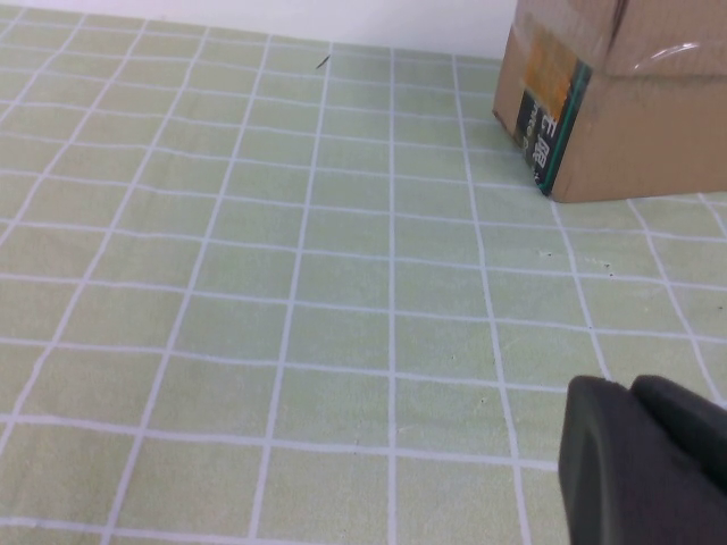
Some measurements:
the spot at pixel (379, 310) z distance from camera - 32 cm.
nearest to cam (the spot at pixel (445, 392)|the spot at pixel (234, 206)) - The spot at pixel (445, 392).
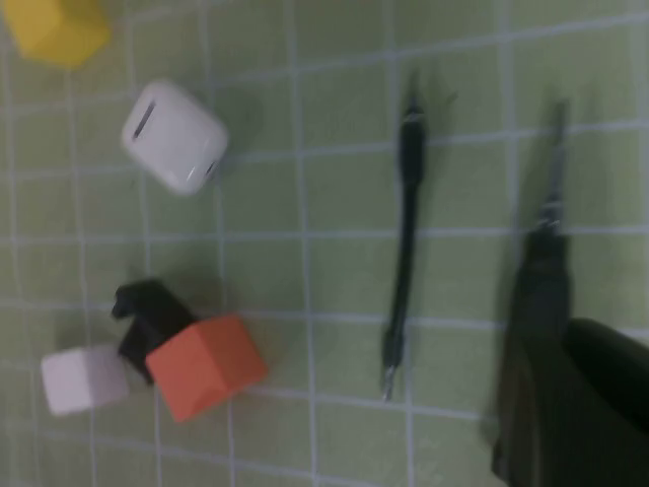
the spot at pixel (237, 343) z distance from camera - 29 cm.
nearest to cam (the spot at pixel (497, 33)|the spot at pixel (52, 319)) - The spot at pixel (497, 33).
